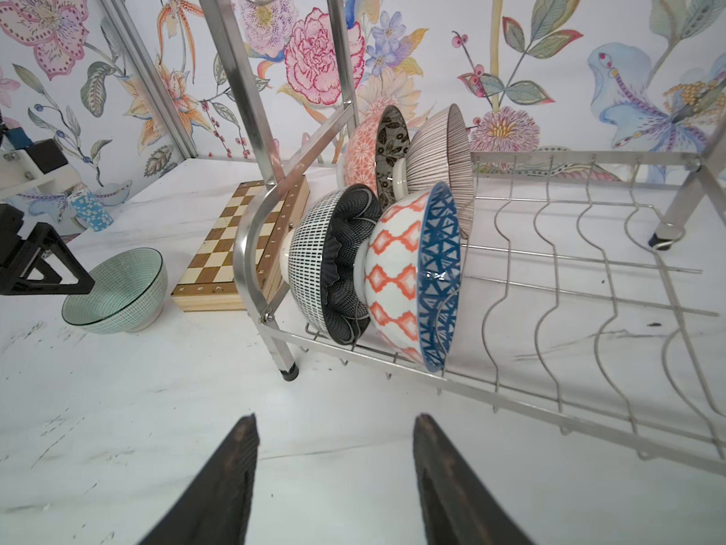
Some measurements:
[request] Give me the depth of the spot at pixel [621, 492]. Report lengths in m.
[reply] About 0.213 m.
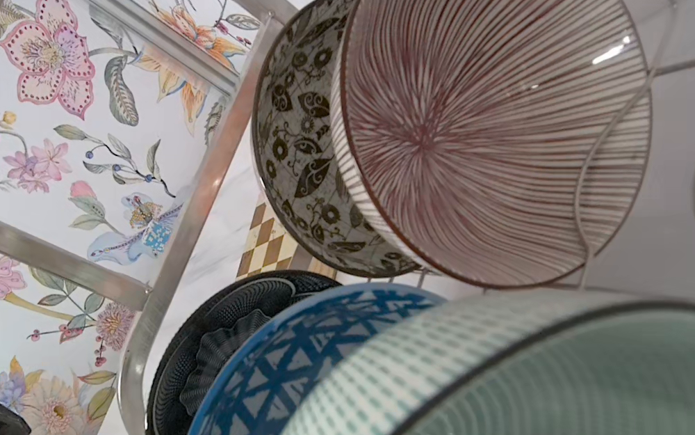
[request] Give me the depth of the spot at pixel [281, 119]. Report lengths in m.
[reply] About 0.239 m.
